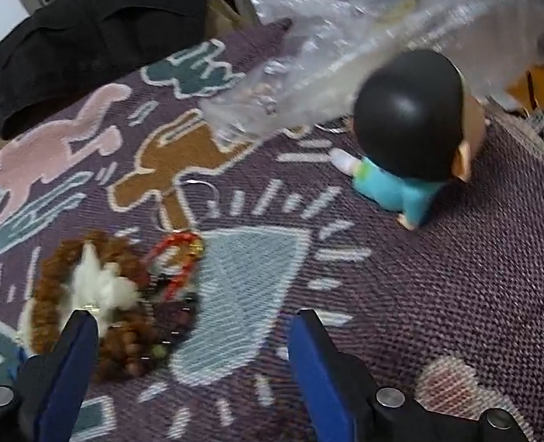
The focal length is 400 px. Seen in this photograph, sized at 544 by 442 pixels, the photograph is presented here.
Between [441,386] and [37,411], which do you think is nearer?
[37,411]

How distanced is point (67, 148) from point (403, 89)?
0.403m

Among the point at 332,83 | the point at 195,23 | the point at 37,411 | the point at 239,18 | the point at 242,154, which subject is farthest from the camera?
the point at 239,18

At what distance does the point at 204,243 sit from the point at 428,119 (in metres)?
0.155

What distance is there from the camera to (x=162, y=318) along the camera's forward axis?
20.9cm

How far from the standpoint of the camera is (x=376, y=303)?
0.604 ft

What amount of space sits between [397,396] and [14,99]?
0.680 m

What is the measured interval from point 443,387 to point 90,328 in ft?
0.450

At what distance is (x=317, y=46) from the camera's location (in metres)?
0.244

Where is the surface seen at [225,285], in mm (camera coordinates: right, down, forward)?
(-25, 37, 222)

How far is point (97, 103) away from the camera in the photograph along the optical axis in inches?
17.11

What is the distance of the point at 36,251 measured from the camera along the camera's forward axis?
306 millimetres

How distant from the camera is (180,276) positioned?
0.228 metres

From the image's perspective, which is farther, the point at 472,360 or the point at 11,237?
the point at 11,237

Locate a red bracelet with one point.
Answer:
(176, 254)

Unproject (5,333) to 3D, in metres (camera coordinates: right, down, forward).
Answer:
(-0.198, 0.088, 0.245)

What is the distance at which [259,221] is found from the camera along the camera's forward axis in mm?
250

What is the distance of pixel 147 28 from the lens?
0.553m
